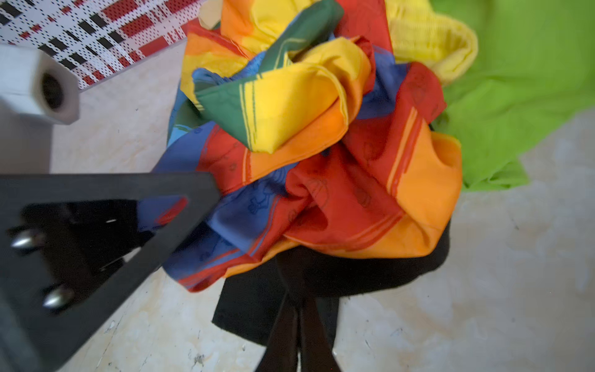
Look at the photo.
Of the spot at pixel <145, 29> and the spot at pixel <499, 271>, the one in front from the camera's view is the spot at pixel <499, 271>.
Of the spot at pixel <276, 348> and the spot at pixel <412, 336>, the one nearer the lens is the spot at pixel <276, 348>.
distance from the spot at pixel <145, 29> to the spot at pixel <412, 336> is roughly 26 inches
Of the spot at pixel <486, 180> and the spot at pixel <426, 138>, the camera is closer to the spot at pixel <426, 138>.
